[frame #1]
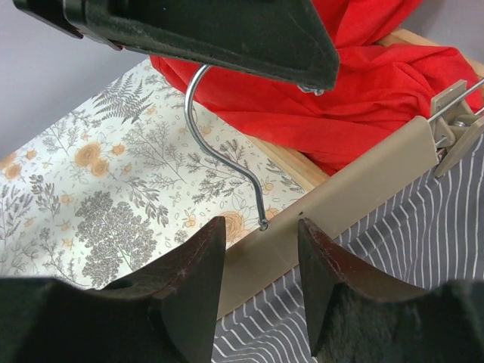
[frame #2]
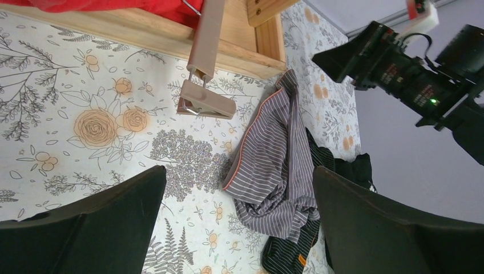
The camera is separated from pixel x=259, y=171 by 14.8 inches.
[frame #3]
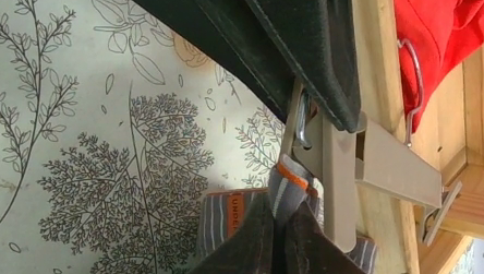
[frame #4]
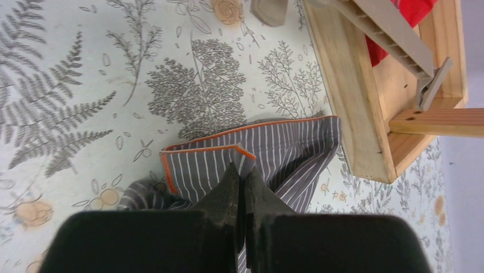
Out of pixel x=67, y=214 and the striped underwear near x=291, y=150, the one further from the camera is the striped underwear near x=291, y=150.
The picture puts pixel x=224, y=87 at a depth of 8.8 inches.
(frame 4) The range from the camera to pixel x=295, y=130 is 10.3 inches.
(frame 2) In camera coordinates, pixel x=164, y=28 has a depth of 10.4 inches.
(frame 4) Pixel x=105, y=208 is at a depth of 7.2 inches.
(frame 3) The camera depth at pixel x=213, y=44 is 5.5 inches.
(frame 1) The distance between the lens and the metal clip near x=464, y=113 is 6.5 inches.
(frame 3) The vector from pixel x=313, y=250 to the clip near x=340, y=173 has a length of 2.5 inches.
